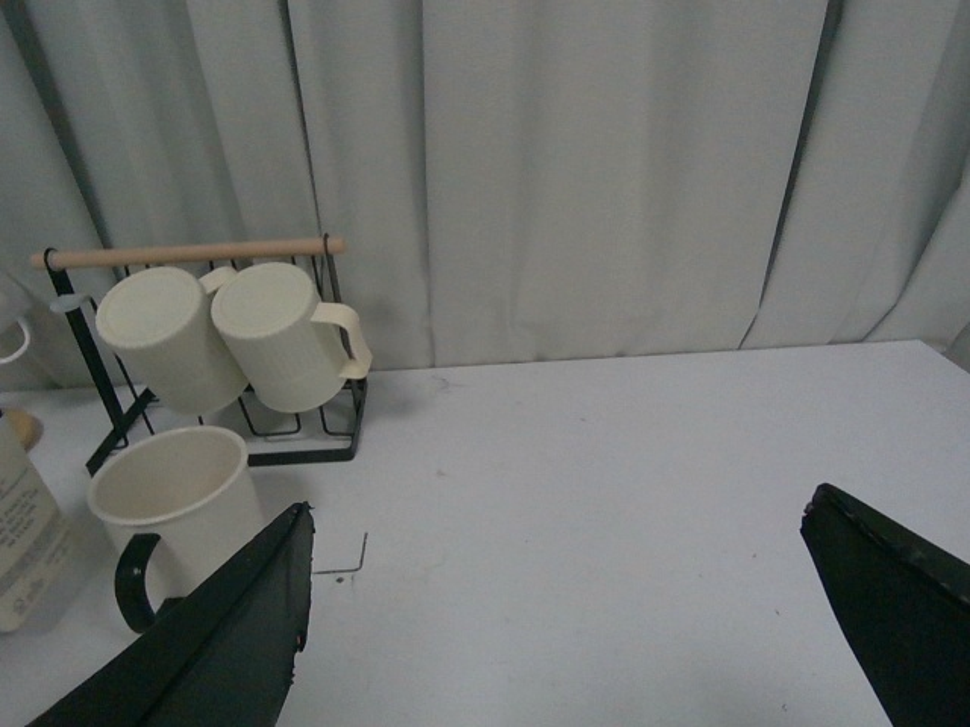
**What length does the cup at [281, 333] have (mm)? Format: JSON**
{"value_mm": 115}

**In the real world, how wide is the cup at [281, 333] (mm)? Format: JSON**
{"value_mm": 82}

**If I'm looking through this camera, how far away is the cup at [281, 333] (mm)? Format: JSON**
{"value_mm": 415}

